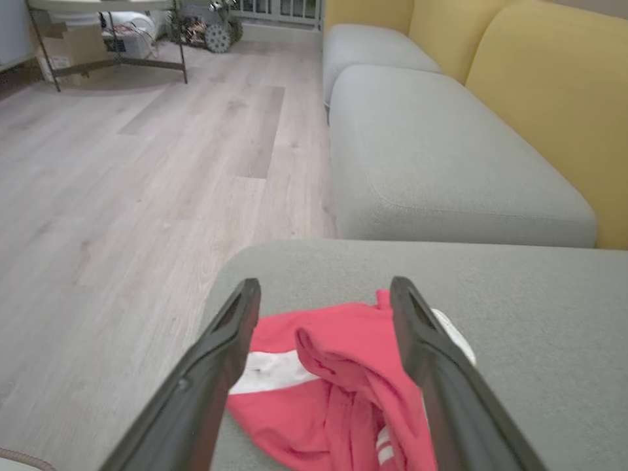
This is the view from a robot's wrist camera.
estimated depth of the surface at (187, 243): 104.1 centimeters
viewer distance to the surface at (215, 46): 276.2 centimeters
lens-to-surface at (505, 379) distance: 38.7 centimeters
